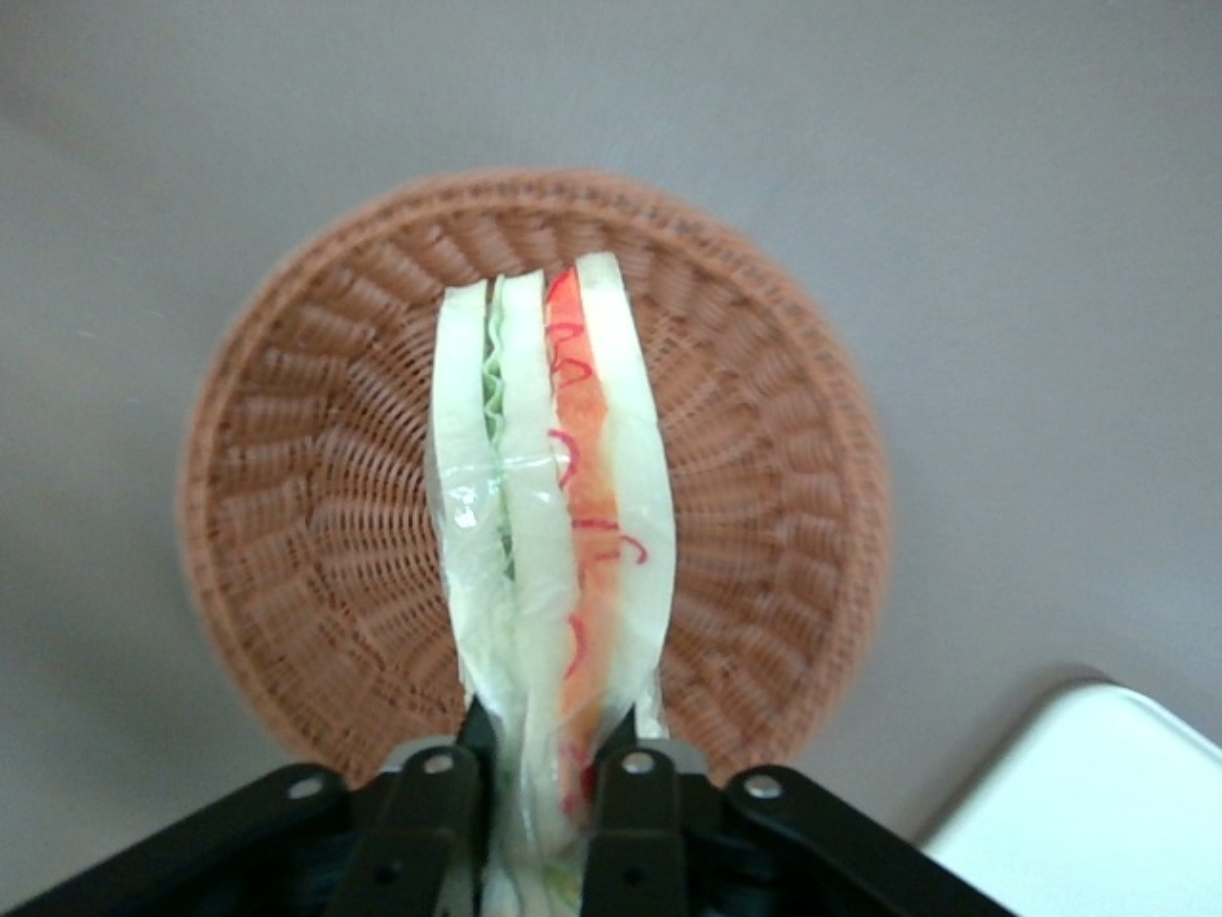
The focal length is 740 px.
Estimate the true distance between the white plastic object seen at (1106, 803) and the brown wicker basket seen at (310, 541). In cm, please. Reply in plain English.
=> Estimated: 41.8 cm.
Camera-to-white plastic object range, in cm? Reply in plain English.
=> The depth is 37.5 cm.
